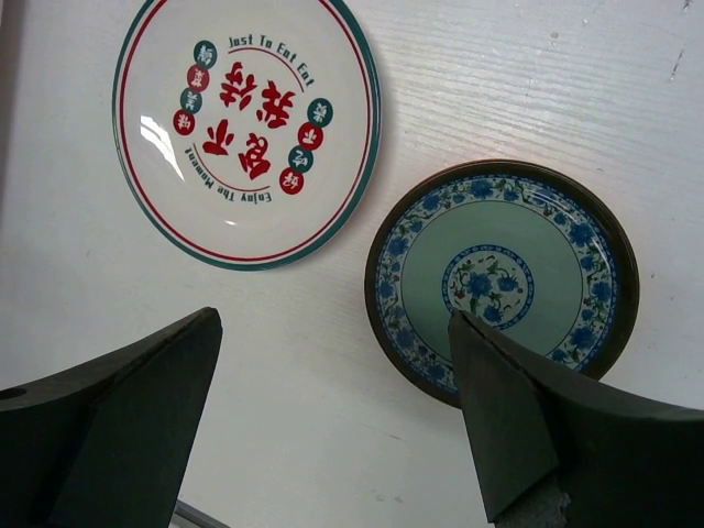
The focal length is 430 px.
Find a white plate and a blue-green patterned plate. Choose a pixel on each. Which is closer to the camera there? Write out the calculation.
White plate: pixel (248, 101), depth: about 29.8 cm
Blue-green patterned plate: pixel (507, 242), depth: about 25.1 cm
Compare the depths: 25.1 < 29.8
Answer: blue-green patterned plate
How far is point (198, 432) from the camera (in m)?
0.38
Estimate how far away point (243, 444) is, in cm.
36.2
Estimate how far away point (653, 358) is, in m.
0.25
